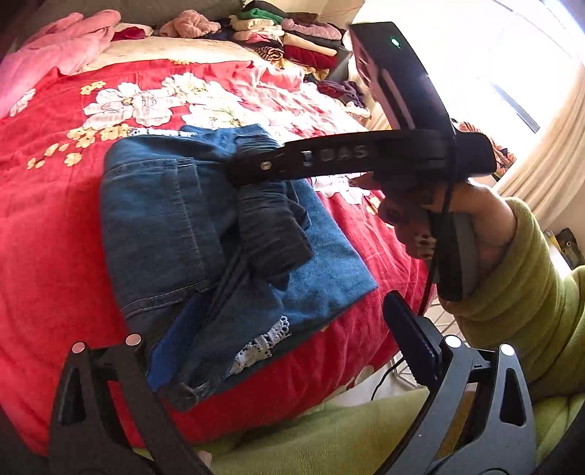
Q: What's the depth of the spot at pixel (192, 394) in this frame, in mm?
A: The spot at pixel (192, 394) sits about 84 millimeters away.
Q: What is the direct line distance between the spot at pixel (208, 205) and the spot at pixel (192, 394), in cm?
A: approx 10.8 centimeters
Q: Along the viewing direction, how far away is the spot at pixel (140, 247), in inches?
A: 4.0 inches from the camera.
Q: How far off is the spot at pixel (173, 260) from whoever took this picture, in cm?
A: About 10.6 centimeters from the camera.
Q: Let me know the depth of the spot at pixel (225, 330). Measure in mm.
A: It's roughly 103 millimeters from the lens.
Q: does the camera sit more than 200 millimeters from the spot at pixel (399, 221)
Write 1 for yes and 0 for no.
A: 0
